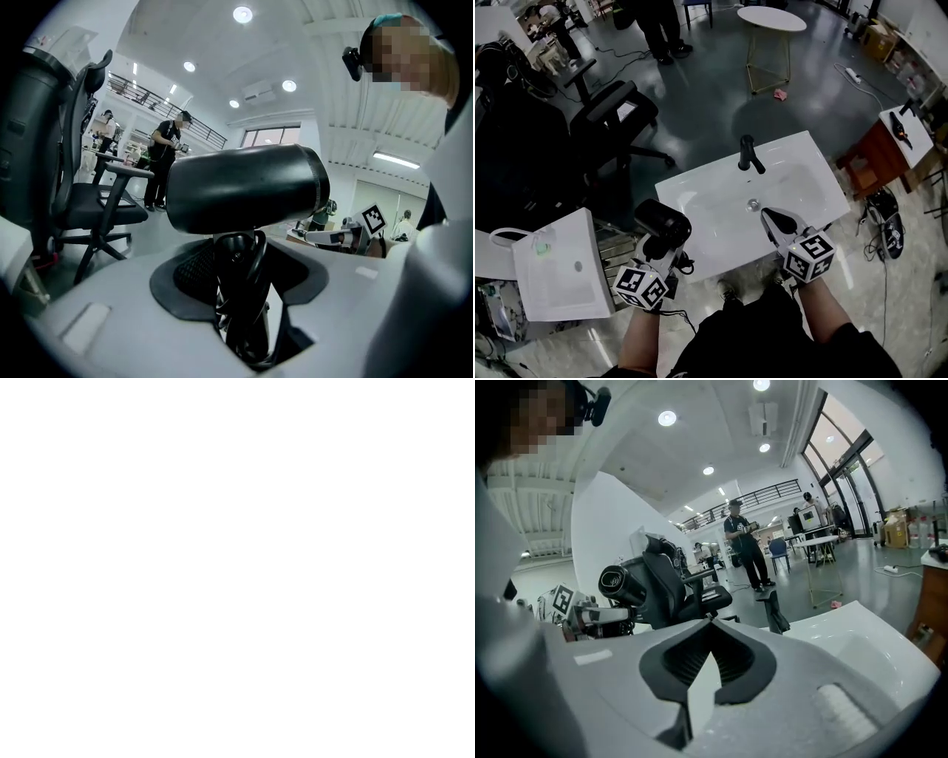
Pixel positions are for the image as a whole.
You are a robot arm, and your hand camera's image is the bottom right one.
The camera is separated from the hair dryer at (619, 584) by 0.2 metres.
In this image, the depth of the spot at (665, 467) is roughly 3.7 metres.
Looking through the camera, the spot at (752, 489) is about 5.0 metres away.
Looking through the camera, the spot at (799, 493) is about 4.0 metres away.
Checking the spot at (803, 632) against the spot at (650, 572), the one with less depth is the spot at (803, 632).
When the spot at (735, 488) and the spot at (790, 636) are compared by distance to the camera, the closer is the spot at (790, 636).
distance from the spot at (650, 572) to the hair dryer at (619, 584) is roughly 1.0 metres
